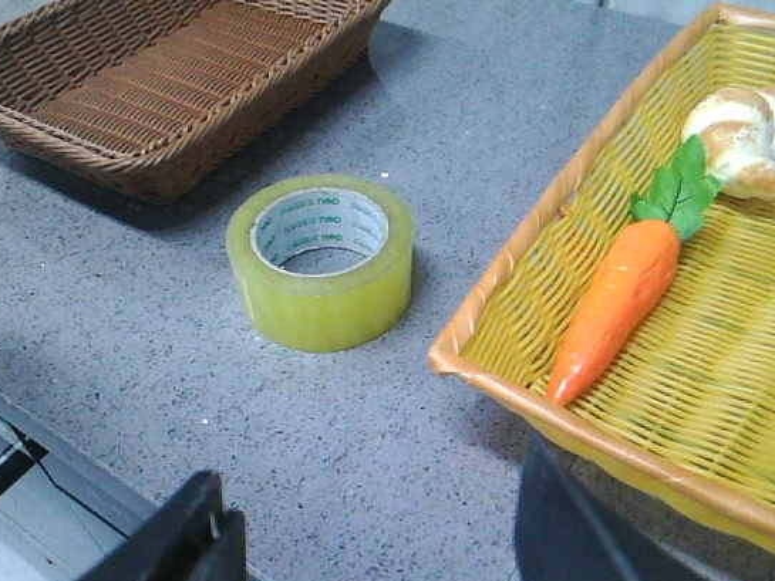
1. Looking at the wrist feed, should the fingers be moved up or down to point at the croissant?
Up
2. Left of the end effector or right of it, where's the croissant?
Right
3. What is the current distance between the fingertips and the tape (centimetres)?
27.6 cm
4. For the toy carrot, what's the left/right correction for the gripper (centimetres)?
Right by 14.6 cm
